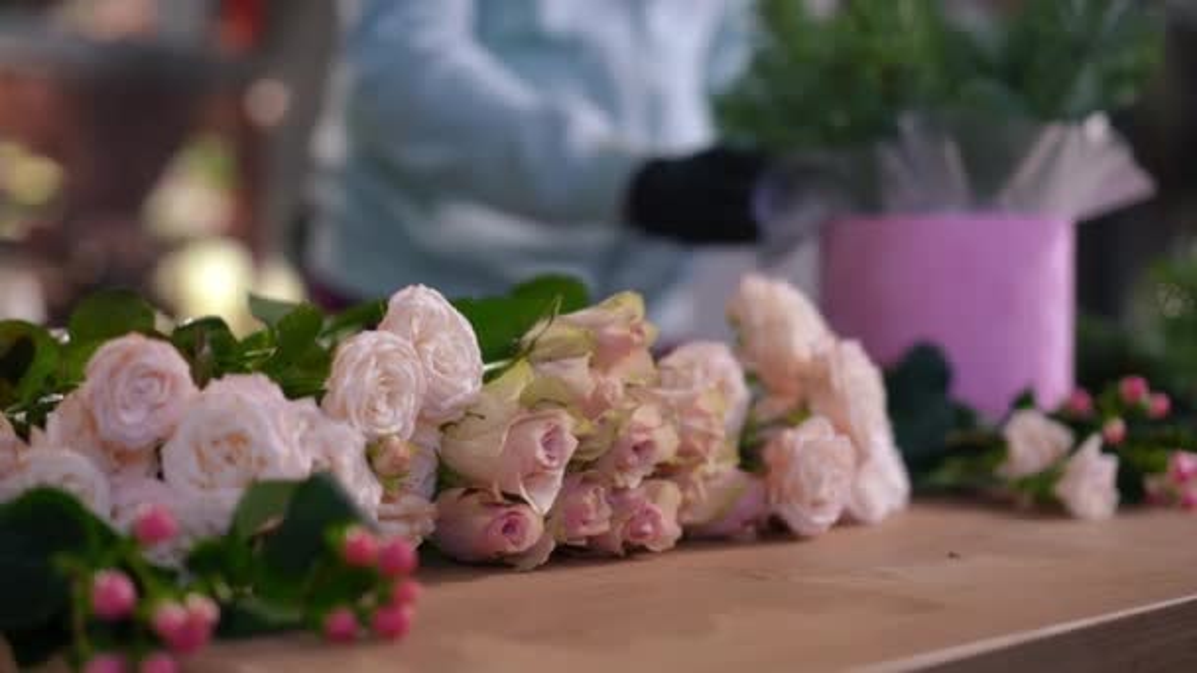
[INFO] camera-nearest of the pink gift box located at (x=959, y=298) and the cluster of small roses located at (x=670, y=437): the cluster of small roses
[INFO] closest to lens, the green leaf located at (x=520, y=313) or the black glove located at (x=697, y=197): the green leaf
